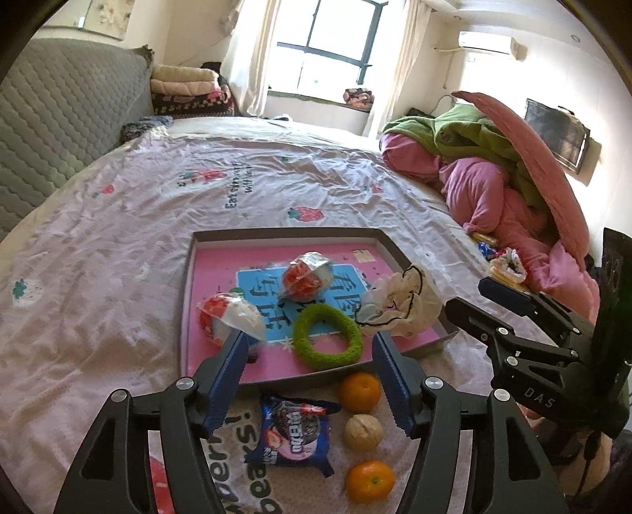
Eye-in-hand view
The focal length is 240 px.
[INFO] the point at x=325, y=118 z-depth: 251.6 cm
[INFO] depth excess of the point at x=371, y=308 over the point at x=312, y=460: 12.4 cm
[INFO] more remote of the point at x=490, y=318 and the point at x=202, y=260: The point at x=202, y=260
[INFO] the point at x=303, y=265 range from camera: 26.6 cm
